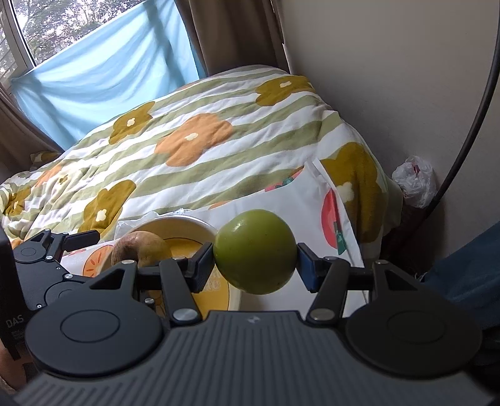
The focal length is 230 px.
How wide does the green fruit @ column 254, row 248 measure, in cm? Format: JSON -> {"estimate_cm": 5}
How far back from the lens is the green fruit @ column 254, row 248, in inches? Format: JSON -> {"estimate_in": 5}
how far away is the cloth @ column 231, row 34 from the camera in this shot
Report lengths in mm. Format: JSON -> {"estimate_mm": 1096}
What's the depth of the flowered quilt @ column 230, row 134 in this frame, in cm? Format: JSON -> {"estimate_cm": 75}
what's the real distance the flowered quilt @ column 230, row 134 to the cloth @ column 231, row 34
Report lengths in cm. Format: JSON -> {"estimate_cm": 78}
